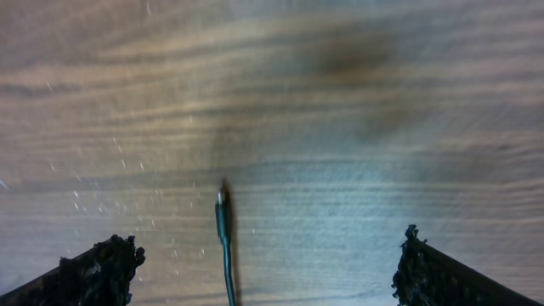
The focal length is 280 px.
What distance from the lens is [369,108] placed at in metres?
0.128

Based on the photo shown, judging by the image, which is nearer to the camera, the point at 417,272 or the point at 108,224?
the point at 417,272

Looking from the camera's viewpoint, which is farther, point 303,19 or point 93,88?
point 93,88

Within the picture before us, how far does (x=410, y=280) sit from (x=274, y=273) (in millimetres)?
108

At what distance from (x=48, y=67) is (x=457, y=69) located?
21.3 cm

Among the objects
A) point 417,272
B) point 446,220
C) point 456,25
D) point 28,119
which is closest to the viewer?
point 417,272

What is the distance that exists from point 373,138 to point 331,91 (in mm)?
31

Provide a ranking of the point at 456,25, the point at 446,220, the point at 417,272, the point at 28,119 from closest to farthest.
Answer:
the point at 417,272 → the point at 456,25 → the point at 446,220 → the point at 28,119

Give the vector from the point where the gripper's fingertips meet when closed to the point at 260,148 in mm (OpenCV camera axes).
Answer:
(-5, -37, 54)

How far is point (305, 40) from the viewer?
0.123 meters

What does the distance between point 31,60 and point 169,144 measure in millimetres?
94

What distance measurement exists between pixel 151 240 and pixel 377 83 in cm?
17.7

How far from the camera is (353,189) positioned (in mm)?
146

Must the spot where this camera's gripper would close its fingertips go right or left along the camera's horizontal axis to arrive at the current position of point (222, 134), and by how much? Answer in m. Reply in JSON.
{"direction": "left", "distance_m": 0.025}

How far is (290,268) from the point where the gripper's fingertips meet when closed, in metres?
0.091

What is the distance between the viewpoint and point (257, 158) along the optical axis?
0.151 meters

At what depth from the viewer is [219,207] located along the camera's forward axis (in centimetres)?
16.7

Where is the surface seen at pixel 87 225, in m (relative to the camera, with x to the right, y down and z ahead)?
(-0.136, 0.055, 0.204)

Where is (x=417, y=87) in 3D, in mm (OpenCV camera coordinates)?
(65, -28, 121)

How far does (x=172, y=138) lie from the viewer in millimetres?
158

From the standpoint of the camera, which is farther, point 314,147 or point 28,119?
point 28,119

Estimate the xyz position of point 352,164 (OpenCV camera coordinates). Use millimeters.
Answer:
(42, 6, 141)

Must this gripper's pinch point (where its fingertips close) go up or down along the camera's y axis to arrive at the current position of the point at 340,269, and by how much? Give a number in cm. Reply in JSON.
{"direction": "down", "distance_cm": 3.7}

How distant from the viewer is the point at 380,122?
130 millimetres

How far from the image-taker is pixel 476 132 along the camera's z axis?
0.122m

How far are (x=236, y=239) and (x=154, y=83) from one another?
0.105m

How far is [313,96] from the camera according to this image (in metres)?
0.132
